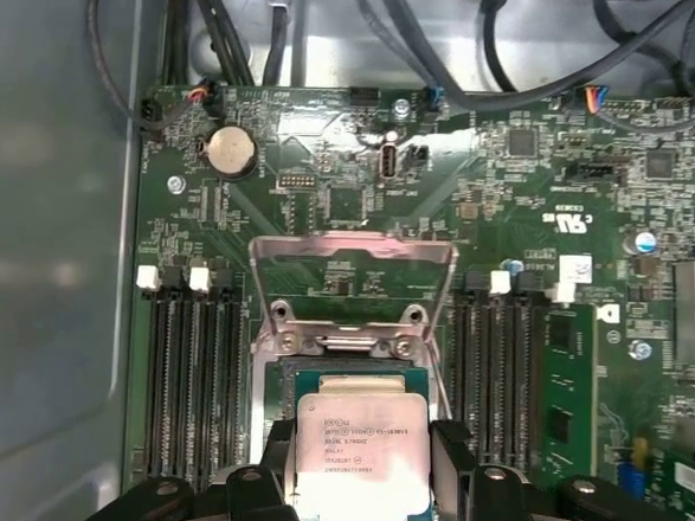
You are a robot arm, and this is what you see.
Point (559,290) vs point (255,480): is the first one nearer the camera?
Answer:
No
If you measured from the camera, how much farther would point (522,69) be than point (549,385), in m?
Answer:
0.035 m
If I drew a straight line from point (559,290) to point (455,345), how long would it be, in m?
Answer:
0.045 m
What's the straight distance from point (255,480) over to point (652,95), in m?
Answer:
0.229 m
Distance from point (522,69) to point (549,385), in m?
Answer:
0.140 m
